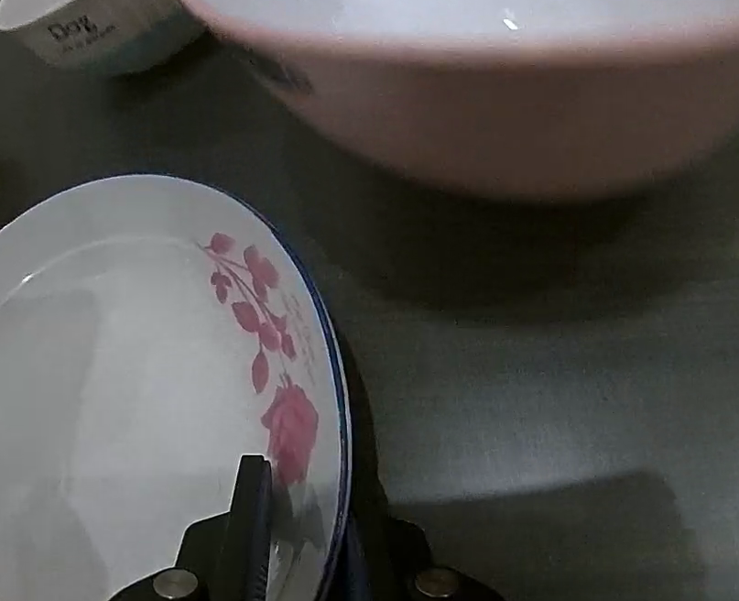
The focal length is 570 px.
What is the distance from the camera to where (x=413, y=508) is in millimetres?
124

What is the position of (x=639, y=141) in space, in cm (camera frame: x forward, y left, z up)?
(8.3, -4.5, 2.6)

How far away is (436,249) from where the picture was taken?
151 mm

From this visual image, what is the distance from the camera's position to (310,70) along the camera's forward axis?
0.080 metres

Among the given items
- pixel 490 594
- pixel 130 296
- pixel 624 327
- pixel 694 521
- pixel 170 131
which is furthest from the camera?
pixel 170 131

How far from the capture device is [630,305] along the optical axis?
0.430 ft

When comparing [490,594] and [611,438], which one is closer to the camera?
[490,594]

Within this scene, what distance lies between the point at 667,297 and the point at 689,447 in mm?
38

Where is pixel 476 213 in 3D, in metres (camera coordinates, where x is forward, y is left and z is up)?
(0.153, -0.030, 0.024)

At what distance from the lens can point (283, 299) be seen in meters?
0.130

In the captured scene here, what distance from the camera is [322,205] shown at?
16.7 cm

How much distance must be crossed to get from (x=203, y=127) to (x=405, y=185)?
0.086 m

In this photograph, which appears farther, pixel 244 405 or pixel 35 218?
pixel 35 218

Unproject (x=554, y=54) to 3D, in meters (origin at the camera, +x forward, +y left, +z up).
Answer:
(0.064, -0.024, 0.031)

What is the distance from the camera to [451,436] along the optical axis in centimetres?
12.9

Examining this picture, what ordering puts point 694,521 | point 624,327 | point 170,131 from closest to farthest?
1. point 694,521
2. point 624,327
3. point 170,131

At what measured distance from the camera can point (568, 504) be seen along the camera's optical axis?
11.6 centimetres

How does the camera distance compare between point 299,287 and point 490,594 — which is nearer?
point 490,594

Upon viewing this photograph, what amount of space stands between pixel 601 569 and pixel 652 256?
0.078 m

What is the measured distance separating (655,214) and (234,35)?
0.116 m

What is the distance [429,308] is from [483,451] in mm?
39

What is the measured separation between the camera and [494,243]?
0.148m

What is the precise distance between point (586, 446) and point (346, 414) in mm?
57
